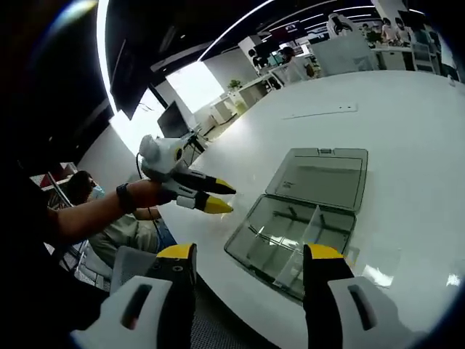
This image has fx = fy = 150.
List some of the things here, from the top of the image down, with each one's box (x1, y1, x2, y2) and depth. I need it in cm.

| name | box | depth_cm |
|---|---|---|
| black monitor | [254, 38, 280, 59] | 288.4 |
| white office chair | [270, 60, 310, 86] | 169.2 |
| green potted plant | [228, 79, 241, 91] | 396.9 |
| black monitor | [158, 102, 190, 138] | 87.9 |

